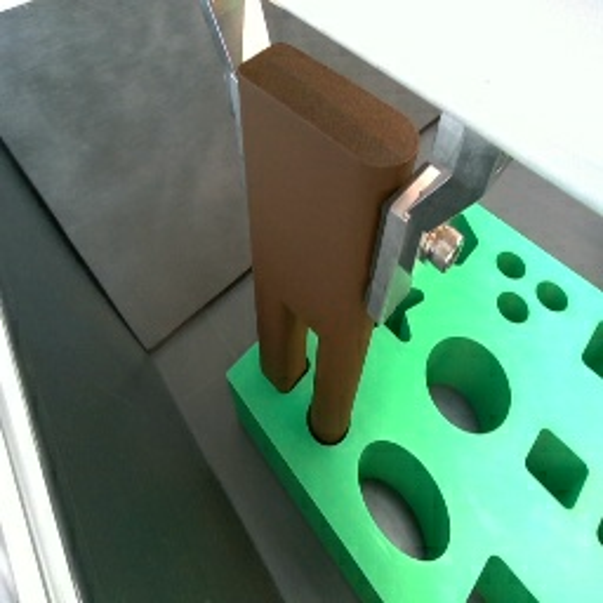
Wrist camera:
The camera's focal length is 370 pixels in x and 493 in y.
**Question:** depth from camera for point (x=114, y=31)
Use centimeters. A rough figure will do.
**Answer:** 28 centimeters, roughly.

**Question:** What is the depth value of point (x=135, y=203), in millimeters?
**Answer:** Around 295 millimeters.

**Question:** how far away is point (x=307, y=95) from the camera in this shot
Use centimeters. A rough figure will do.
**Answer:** Approximately 12 centimeters.

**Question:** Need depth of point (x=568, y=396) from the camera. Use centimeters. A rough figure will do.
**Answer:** It's about 23 centimeters away.

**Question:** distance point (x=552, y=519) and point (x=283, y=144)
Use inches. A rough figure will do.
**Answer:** About 8 inches apart.

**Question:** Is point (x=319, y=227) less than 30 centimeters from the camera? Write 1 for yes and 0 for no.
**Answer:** 1

